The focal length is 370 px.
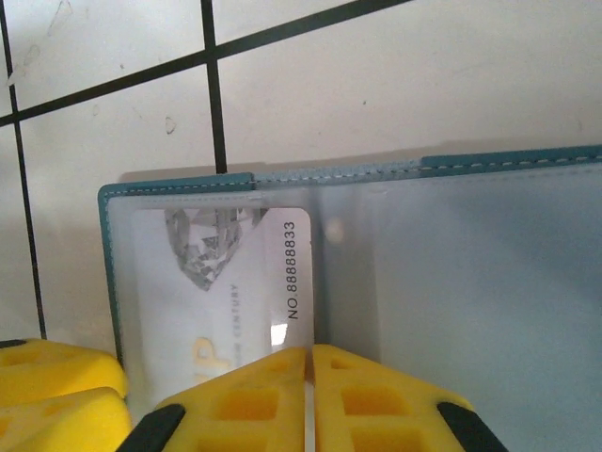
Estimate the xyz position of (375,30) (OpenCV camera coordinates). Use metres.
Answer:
(0.018, -0.047, 0.087)

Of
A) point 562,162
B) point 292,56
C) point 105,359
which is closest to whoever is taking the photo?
point 562,162

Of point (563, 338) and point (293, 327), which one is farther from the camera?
point (293, 327)

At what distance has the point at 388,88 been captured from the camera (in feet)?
0.286

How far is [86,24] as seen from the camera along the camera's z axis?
128 millimetres

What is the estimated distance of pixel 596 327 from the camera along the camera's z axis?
73mm

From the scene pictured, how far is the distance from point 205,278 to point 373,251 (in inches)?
2.06

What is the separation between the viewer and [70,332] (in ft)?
0.485

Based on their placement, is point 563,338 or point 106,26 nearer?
point 563,338

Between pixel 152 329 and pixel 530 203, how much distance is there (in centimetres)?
11.7

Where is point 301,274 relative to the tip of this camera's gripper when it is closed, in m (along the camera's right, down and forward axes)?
(-0.002, -0.023, 0.005)

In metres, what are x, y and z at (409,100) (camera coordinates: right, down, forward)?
(0.025, -0.030, 0.085)

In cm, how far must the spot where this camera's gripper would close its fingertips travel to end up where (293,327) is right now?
1.2

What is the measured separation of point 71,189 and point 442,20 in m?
0.135

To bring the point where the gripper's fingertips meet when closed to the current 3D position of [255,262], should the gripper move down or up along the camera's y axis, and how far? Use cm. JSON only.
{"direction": "up", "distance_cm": 2.5}

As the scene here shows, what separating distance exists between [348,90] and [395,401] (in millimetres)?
70

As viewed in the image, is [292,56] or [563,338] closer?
[563,338]

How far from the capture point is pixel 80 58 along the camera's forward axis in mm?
131

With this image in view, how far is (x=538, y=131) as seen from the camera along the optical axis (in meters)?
0.075

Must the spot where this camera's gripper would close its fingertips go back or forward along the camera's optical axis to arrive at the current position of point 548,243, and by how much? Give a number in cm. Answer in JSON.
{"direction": "back", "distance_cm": 1.8}

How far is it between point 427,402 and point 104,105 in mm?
132

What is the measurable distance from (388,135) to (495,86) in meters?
0.024

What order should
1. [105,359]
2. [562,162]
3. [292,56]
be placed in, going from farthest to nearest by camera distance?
[105,359] → [292,56] → [562,162]

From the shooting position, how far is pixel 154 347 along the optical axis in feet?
0.416

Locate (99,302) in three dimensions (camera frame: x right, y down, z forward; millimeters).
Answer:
(-76, 27, 138)

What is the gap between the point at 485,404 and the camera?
0.274 ft

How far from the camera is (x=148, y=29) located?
0.116m
